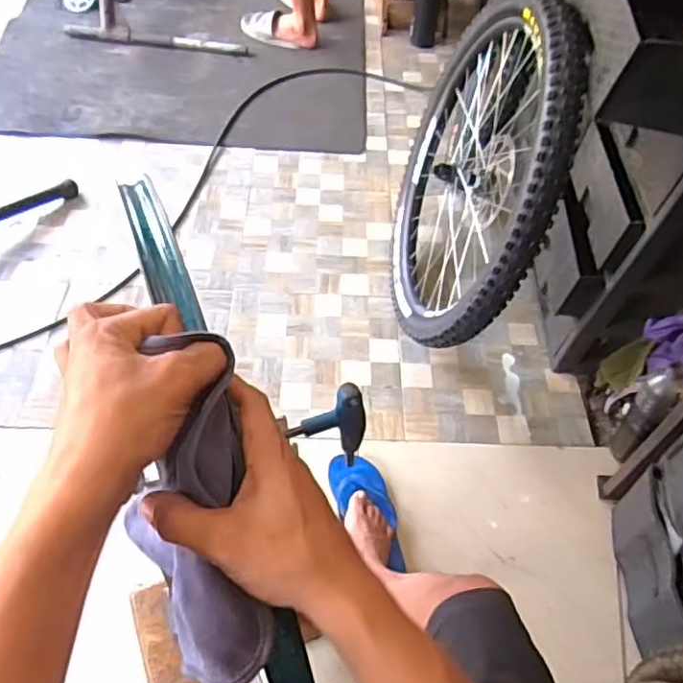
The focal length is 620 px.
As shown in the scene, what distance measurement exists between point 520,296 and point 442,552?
2.148 ft

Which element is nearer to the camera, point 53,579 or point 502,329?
point 53,579

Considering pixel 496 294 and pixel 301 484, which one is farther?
pixel 496 294

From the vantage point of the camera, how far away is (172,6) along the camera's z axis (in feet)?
7.568

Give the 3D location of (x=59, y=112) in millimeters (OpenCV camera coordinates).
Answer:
(-859, -698, 1884)

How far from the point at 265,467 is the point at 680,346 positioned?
0.988m

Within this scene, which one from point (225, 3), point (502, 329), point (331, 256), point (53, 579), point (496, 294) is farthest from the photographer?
point (225, 3)

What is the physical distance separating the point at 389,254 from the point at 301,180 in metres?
0.390

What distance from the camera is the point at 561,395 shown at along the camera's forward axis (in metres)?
1.350

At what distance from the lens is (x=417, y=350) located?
1.420m

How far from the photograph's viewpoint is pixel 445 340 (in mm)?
1173

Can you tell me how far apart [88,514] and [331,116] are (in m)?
1.839

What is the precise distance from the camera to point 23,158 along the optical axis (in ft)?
5.766

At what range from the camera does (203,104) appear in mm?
1891

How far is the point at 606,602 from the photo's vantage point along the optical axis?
107.7 cm

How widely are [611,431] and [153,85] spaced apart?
1644mm

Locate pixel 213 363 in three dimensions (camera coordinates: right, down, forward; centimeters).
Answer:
(-7.4, 1.3, 35.4)

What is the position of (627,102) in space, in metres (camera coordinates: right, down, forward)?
(0.405, -0.338, 0.878)

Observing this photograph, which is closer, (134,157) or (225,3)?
(134,157)

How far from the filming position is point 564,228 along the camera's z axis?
1280 millimetres

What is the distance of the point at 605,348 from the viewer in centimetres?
131.5

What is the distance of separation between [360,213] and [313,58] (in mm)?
800

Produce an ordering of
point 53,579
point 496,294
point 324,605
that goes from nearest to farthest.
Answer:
point 53,579 → point 324,605 → point 496,294
